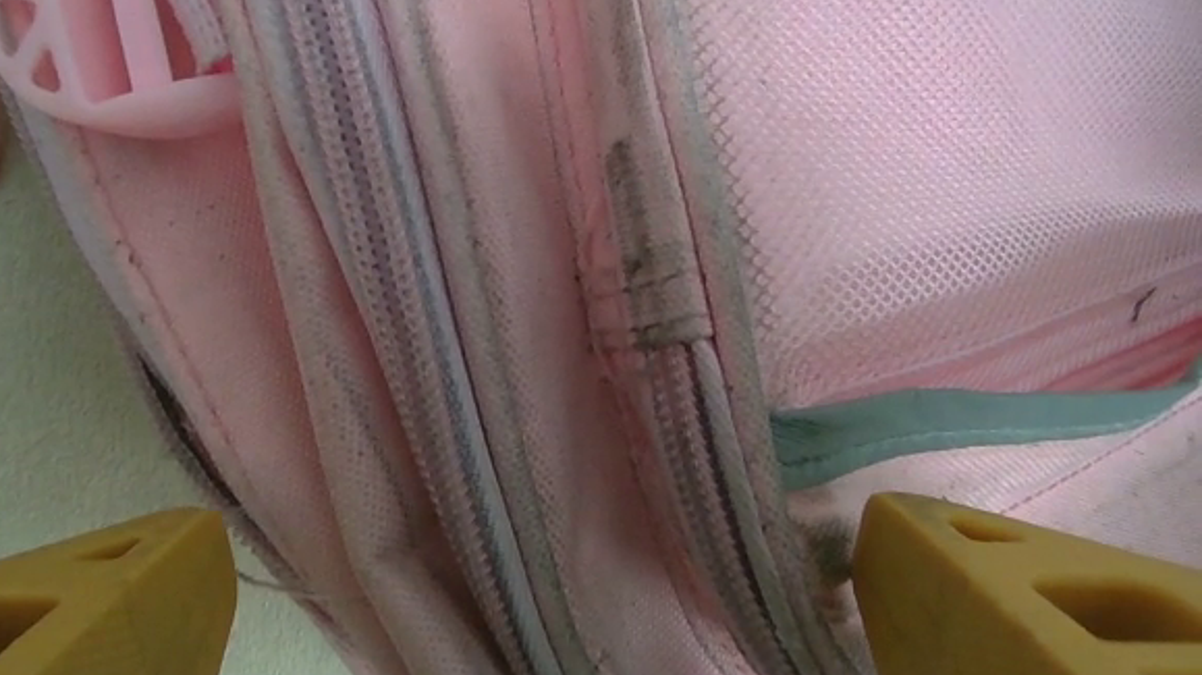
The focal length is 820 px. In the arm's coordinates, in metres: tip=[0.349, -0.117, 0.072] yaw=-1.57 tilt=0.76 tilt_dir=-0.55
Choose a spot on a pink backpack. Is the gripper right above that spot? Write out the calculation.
Pink backpack: pixel (627, 298)
Where the gripper would land: (547, 547)
Offset right in the image ≈ 0.005 m
Offset up in the image ≈ 0.028 m
Image right, in the arm's axes = (cos(yaw), sin(yaw)) = (cos(-1.57), sin(-1.57)) = (0.001, -1.000)
Image up, in the arm's axes = (-sin(yaw), cos(yaw)) = (1.000, 0.001)
Move = offset right × image right + offset up × image up = 0.005 × (0.001, -1.000) + 0.028 × (1.000, 0.001) = (0.028, -0.005) m
New position = tip + move = (0.349, -0.117) + (0.028, -0.005) = (0.377, -0.122) m
Distance to move = √(0.028² + (-0.005)²) = 0.028 m
Lined up (within 0.02 m)? 0.028 ≥ 0.02, so no
